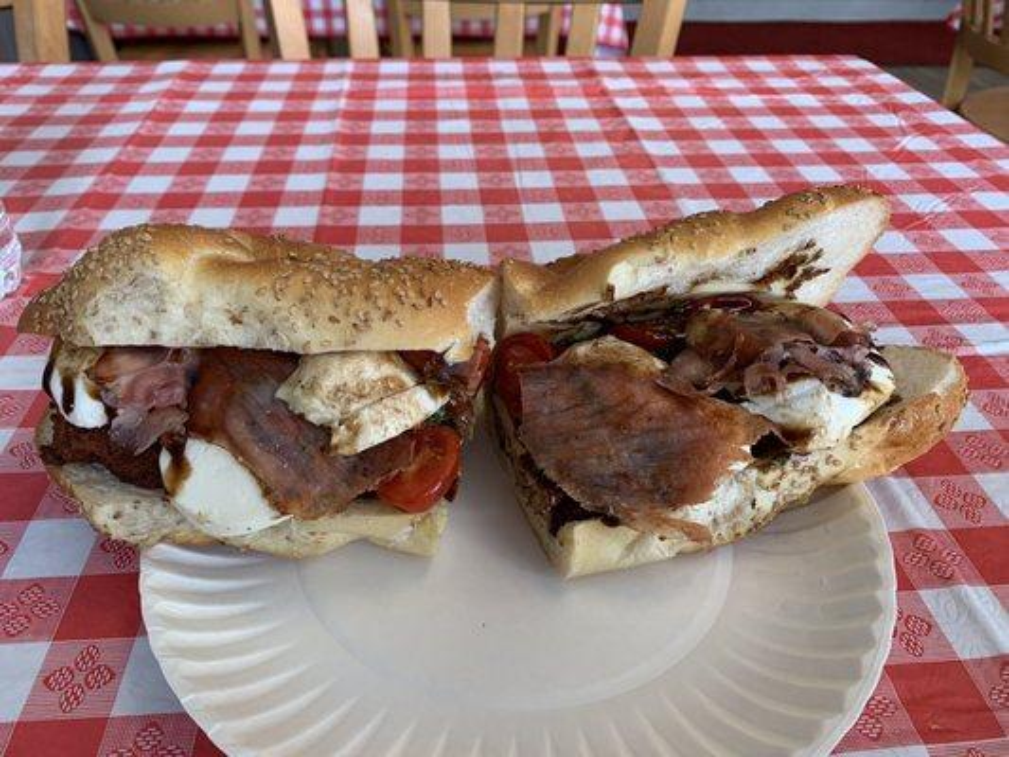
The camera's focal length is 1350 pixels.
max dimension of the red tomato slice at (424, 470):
1.1 inches
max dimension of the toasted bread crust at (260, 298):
5.3 inches
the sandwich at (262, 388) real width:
5.0 inches
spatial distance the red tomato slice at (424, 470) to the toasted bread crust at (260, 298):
2.8 inches
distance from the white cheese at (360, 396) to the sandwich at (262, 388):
1.2 inches
